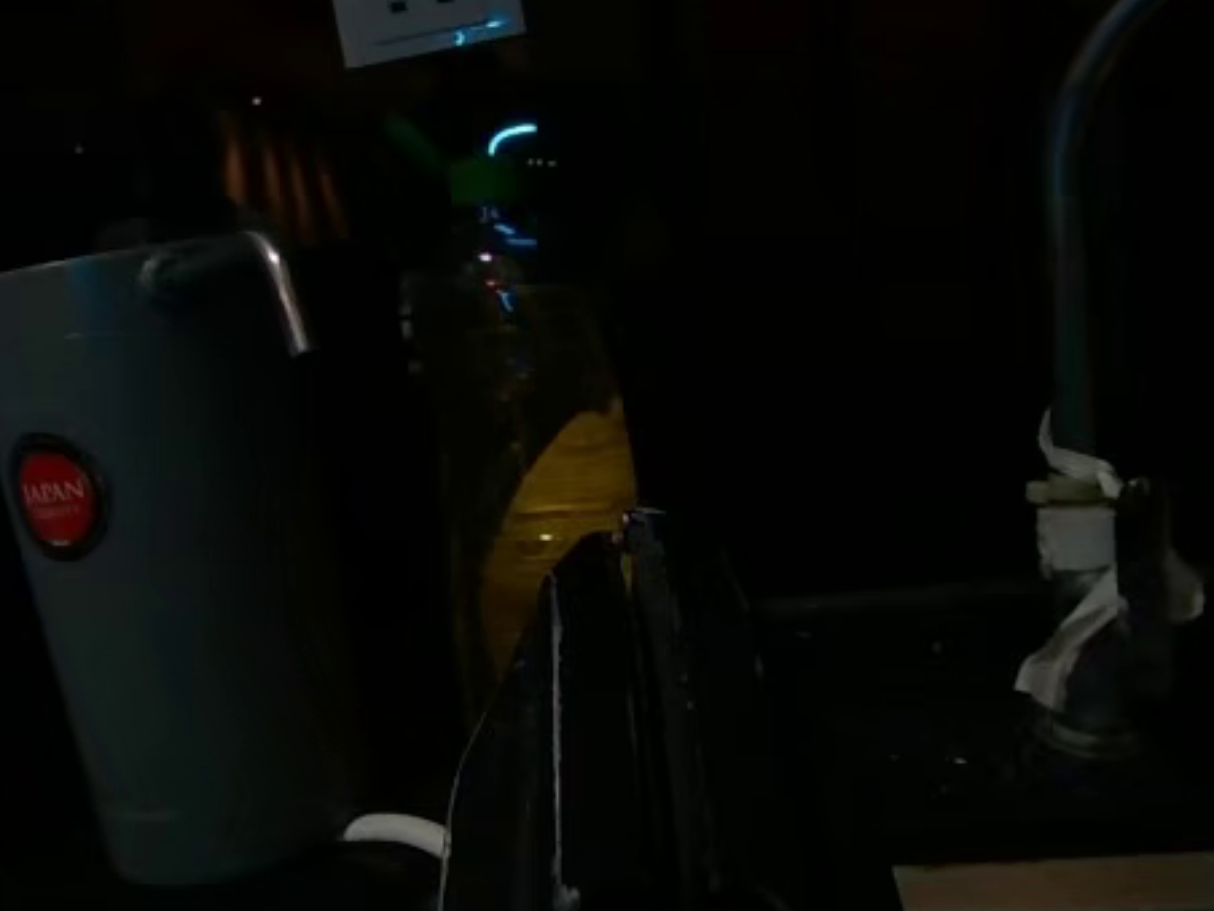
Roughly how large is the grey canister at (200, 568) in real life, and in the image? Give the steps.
Real size ~ 23.3 cm
Edges: (110, 253), (283, 855)
Size in pixels = sqrt((283 - 110)**2 + (855 - 253)**2) = 626 px
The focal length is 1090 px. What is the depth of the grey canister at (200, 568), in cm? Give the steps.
Distance = focal length * real size / size in pixels = 1090 * 23.3 / 626 = 40.6 cm
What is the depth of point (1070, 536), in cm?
40.0
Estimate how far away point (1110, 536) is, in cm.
39.4
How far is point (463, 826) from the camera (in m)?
0.073
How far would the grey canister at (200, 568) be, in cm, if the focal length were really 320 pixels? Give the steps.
Distance = focal length * real size / size in pixels = 320 * 23.3 / 626 = 11.9 cm
